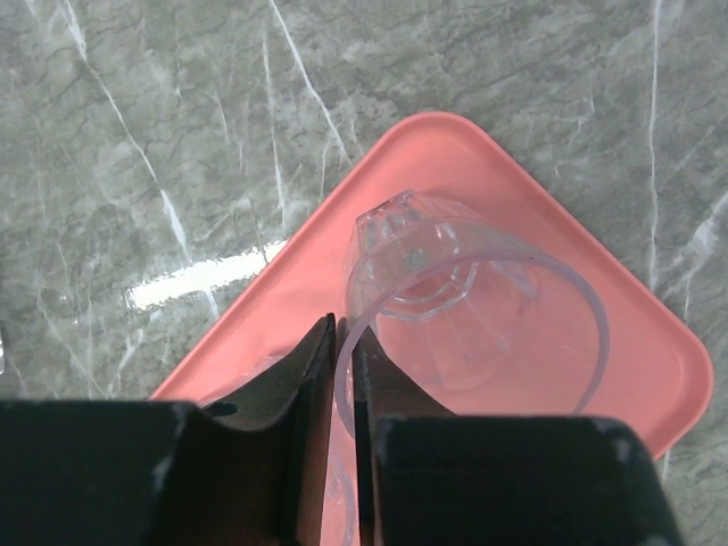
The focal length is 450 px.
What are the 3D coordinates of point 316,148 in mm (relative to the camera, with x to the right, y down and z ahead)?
(-24, -67, 235)

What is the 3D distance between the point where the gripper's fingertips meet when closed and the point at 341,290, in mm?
89

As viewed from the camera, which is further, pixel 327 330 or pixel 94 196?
pixel 94 196

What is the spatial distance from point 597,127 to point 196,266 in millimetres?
226

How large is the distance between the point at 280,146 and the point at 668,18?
20.8 cm

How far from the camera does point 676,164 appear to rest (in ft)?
0.757

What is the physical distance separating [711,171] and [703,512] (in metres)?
0.190

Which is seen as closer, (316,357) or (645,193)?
(316,357)

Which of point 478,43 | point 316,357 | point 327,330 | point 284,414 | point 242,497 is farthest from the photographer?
point 478,43

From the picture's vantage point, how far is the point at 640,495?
0.031m

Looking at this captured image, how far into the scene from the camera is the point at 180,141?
236 millimetres

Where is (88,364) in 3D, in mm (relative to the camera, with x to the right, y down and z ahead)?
(-156, 50, 250)

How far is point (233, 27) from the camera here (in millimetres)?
229

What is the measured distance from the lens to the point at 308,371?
0.097 m

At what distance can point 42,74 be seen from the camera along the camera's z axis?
23.4cm

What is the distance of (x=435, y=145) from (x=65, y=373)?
24.2cm

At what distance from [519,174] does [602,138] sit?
52mm

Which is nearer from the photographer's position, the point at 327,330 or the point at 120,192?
the point at 327,330

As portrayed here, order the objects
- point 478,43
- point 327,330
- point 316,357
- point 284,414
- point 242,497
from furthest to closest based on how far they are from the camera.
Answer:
point 478,43, point 327,330, point 316,357, point 284,414, point 242,497

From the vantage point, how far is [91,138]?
237 millimetres

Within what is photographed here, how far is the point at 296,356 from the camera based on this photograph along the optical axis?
0.107m

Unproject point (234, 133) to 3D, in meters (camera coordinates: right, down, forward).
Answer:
(-0.068, -0.075, 0.235)

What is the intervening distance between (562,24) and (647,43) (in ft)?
0.147

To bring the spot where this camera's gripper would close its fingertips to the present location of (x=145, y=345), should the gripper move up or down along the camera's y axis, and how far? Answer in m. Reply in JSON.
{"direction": "down", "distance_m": 0.021}

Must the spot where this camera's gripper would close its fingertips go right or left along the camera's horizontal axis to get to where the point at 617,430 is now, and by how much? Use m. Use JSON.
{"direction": "right", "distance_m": 0.025}

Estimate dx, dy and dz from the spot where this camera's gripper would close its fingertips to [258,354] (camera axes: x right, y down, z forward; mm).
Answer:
(-51, 25, 95)

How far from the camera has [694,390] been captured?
23.5cm
